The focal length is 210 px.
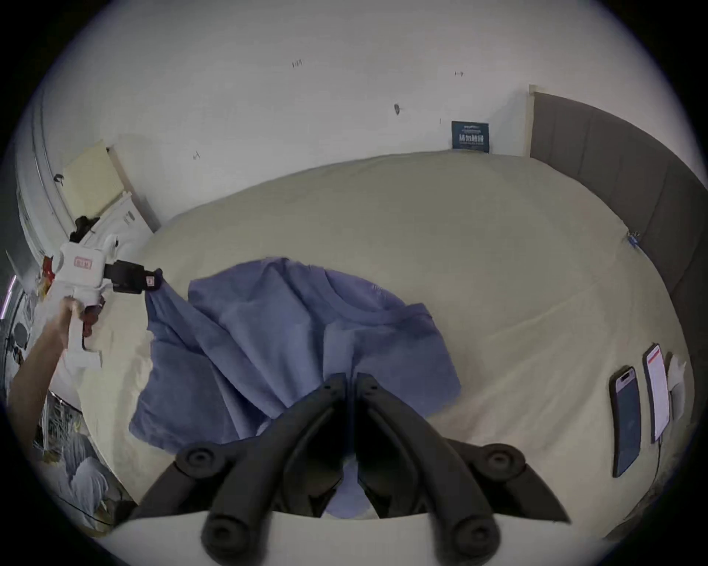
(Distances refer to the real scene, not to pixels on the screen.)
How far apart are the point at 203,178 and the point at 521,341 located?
52.56 inches

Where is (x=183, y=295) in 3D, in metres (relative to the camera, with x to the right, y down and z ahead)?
(-0.377, 0.027, 0.361)

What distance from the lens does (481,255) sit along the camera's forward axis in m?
0.277

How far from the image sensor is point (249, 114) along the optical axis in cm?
62.0

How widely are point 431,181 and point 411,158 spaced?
0.236 meters

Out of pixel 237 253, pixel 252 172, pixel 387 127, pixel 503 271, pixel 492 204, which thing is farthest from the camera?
pixel 252 172

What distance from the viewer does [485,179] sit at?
444 mm

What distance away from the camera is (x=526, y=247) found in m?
0.264

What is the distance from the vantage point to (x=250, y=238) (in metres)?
0.453

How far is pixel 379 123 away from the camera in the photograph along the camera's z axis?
26.36 inches

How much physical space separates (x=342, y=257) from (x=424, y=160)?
0.523m

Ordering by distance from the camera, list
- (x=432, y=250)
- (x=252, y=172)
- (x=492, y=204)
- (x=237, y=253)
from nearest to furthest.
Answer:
(x=432, y=250) → (x=492, y=204) → (x=237, y=253) → (x=252, y=172)

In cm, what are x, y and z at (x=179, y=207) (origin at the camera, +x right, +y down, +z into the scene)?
(-109.0, -47.5, 94.6)

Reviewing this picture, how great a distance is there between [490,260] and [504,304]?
78 millimetres

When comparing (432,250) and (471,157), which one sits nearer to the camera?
(432,250)

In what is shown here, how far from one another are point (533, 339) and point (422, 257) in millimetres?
191

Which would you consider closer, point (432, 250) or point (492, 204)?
point (432, 250)

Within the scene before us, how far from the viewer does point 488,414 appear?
151mm

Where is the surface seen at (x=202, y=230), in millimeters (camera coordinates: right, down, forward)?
(-537, -187, 604)

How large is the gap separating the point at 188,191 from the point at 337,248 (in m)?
1.151

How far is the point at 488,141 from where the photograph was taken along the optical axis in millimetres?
646

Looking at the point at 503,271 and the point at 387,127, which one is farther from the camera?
the point at 387,127

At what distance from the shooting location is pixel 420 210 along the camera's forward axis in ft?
1.259
